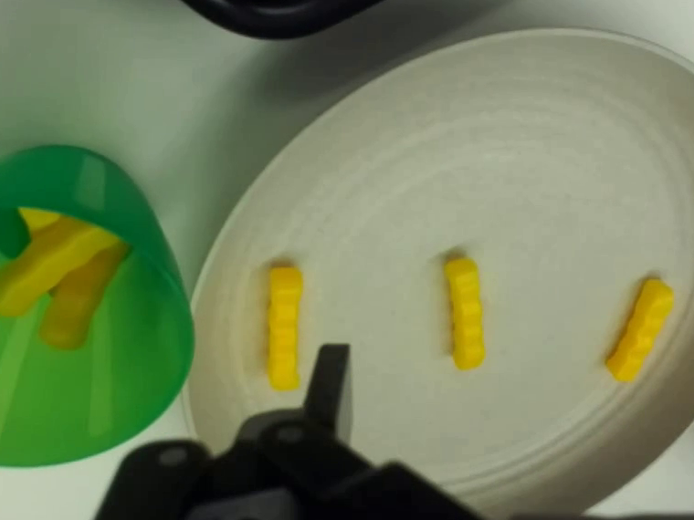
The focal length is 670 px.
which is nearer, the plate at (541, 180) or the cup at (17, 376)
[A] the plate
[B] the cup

[B]

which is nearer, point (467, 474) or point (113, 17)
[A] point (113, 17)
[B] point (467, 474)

[A]

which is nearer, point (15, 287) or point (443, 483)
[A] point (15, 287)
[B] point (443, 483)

[A]

